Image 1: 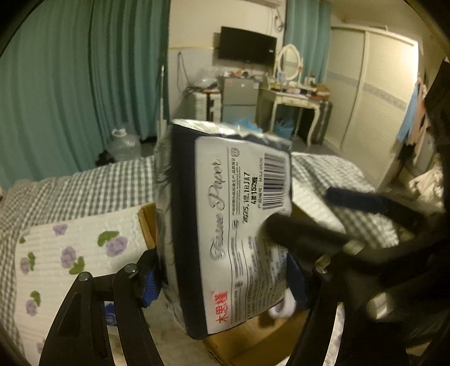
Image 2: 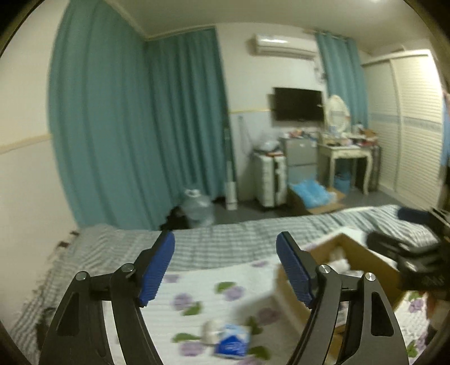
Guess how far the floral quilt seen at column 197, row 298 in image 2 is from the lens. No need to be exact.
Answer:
33cm.
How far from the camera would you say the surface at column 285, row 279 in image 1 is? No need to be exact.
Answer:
9cm.
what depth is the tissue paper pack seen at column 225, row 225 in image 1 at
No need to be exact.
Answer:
7cm.
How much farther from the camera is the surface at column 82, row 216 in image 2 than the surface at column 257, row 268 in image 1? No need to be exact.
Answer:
60cm.
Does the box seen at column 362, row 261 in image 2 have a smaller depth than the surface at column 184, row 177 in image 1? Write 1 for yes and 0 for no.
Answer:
0
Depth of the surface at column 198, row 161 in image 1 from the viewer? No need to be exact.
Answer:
7cm.
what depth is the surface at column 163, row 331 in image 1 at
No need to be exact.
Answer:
17cm.
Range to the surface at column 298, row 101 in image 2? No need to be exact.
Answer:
181cm.
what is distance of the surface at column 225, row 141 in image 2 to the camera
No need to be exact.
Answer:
207cm.
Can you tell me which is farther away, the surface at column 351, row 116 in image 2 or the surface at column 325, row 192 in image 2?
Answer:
The surface at column 351, row 116 in image 2.
